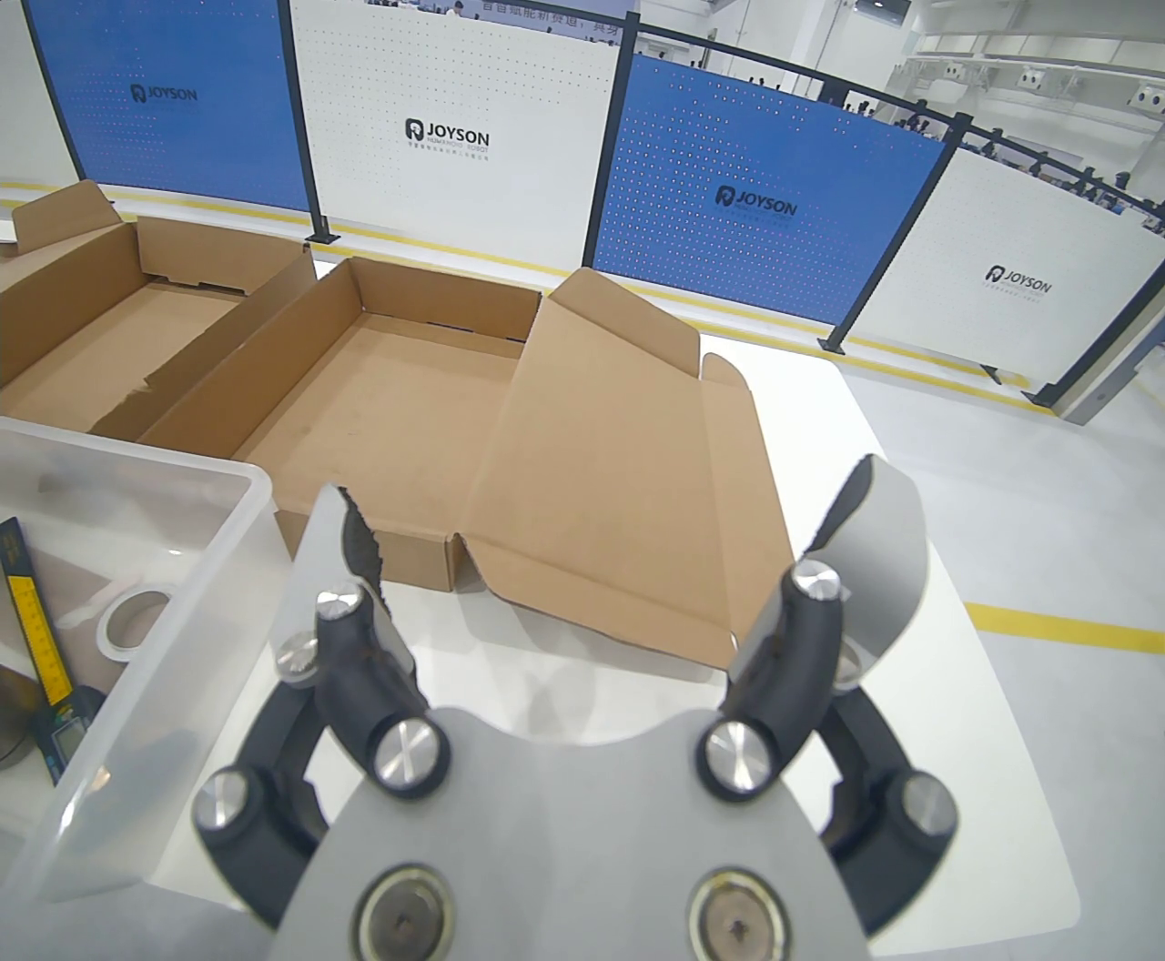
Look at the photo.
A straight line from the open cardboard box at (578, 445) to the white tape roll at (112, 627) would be 31 centimeters long.
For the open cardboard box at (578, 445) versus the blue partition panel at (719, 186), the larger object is the blue partition panel.
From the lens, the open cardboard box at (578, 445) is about 34 centimeters away.
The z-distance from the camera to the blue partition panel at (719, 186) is 200 centimeters.
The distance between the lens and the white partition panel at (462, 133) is 199 centimeters.
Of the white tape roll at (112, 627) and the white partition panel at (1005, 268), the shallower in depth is the white tape roll.
